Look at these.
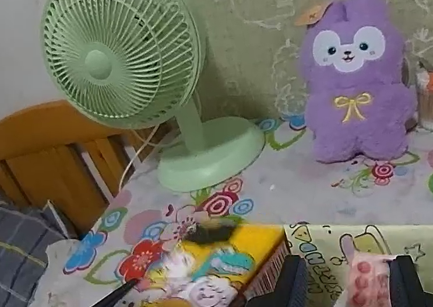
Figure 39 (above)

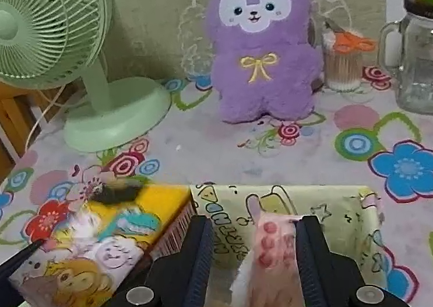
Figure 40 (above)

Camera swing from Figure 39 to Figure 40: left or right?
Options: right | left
right

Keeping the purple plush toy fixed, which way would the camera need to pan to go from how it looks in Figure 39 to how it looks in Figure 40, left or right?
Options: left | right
right

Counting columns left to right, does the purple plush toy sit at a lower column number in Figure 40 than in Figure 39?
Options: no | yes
yes

